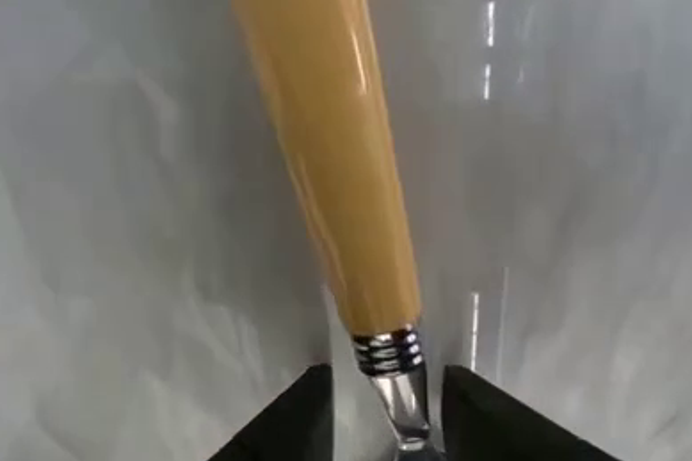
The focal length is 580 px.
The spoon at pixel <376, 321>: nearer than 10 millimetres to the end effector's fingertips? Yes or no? No.
